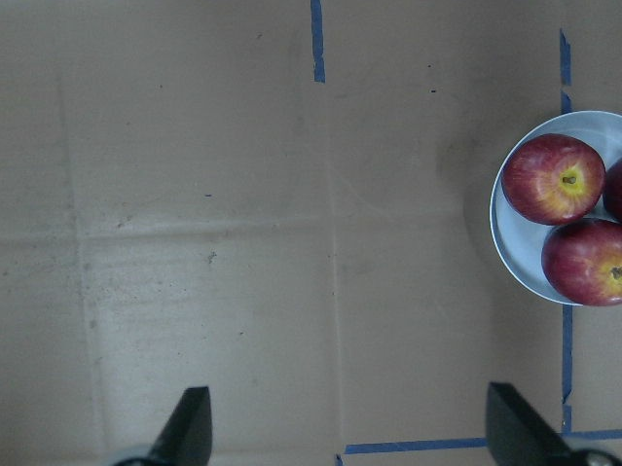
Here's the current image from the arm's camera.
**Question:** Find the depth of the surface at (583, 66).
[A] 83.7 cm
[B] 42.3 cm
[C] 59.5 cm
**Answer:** B

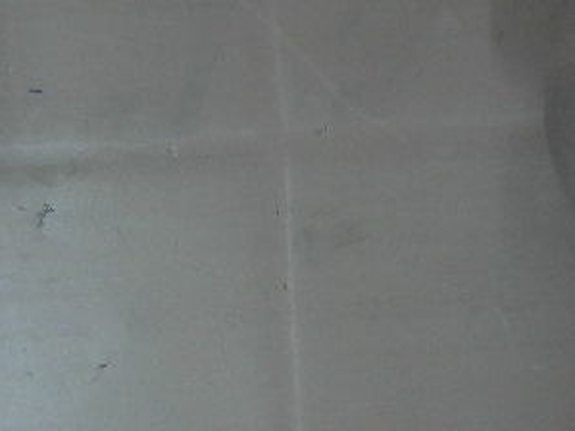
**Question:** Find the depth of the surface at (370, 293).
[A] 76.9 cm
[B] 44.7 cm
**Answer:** B

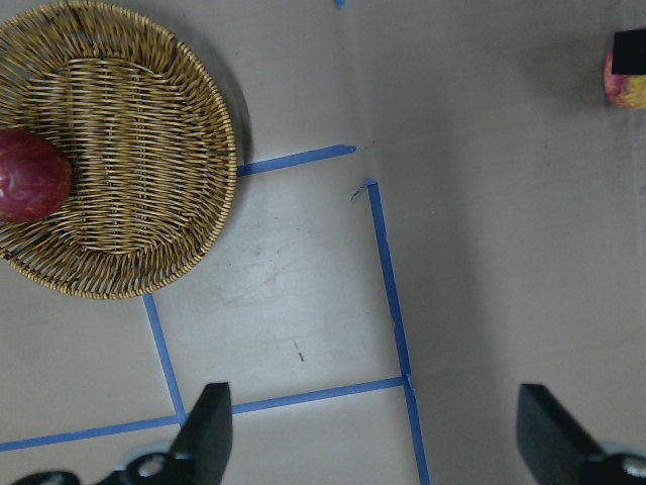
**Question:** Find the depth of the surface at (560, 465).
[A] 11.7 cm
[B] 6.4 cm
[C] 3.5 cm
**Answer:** A

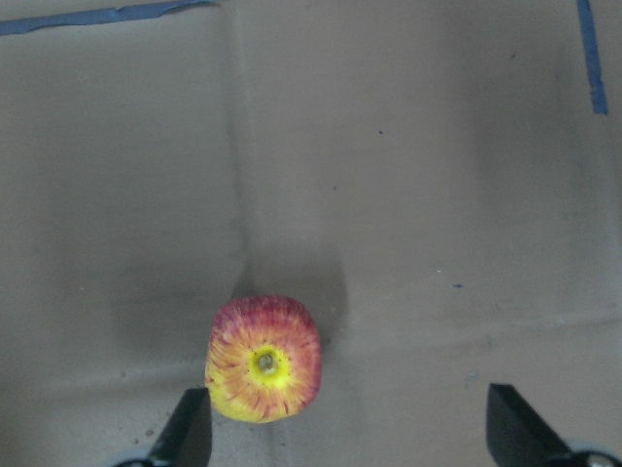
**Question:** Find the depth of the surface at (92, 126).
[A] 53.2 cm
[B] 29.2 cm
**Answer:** B

